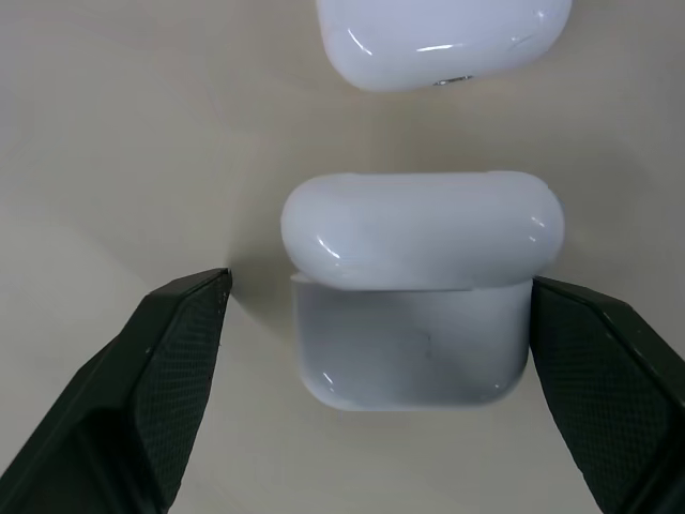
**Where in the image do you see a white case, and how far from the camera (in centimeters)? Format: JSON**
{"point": [412, 290], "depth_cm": 7.9}

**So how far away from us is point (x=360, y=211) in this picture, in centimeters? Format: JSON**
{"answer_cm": 7.2}

